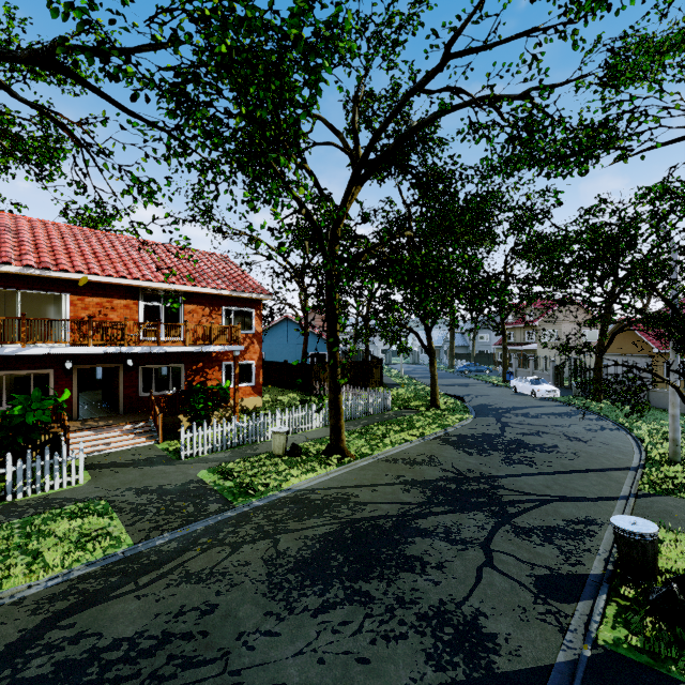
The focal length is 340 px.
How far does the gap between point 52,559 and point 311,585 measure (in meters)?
4.96

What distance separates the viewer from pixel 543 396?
24969 millimetres

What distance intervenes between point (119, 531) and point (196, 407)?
6.60m

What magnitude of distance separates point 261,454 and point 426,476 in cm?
583

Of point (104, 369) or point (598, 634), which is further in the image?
point (104, 369)

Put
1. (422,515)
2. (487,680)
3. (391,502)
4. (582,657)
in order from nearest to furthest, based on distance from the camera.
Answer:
(487,680), (582,657), (422,515), (391,502)

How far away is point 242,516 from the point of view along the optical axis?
826 centimetres

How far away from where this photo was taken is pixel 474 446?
13711mm

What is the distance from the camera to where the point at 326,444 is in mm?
13562

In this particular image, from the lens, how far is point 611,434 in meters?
15.7

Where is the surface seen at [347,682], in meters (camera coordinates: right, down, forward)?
(0.06, 4.18, 4.21)

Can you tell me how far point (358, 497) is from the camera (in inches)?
364

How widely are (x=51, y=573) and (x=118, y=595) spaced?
1.69 meters

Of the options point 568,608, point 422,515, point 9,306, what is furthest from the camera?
point 9,306

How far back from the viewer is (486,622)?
5.11m

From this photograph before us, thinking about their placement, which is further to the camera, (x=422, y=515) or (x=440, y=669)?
(x=422, y=515)

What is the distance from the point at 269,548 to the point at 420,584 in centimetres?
301

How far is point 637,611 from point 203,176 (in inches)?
418

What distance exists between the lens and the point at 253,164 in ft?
35.2

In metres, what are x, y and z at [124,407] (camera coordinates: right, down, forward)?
(-9.70, 2.88, 15.26)

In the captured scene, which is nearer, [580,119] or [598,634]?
[598,634]

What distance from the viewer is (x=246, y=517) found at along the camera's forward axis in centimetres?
820

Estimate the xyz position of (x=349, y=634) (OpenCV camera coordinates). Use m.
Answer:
(0.10, 4.17, 4.90)
